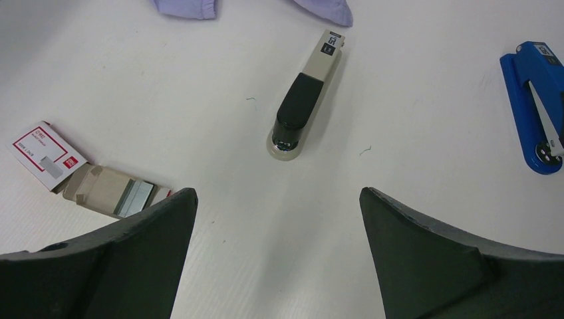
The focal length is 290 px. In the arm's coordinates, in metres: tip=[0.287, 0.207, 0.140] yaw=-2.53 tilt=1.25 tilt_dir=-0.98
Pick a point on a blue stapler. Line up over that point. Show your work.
Blue stapler: pixel (533, 69)
Going straight down, the gripper lands at: (270, 227)
Error right in the image ≈ 0.291 m
Error up in the image ≈ 0.172 m
Image right, in the arm's axes = (cos(yaw), sin(yaw)) = (cos(-2.53), sin(-2.53)) = (-0.819, -0.574)
Image up, in the arm's axes = (-sin(yaw), cos(yaw)) = (0.574, -0.819)
Move = error right × image right + error up × image up = 0.291 × (-0.819, -0.574) + 0.172 × (0.574, -0.819) = (-0.140, -0.308) m
Target = tip + move = (0.287, 0.207) + (-0.140, -0.308) = (0.147, -0.101) m
Distance to move = √((-0.140)² + (-0.308)²) = 0.338 m
Lined up before moving (within 0.02 m)? 0.338 ≥ 0.02, so no
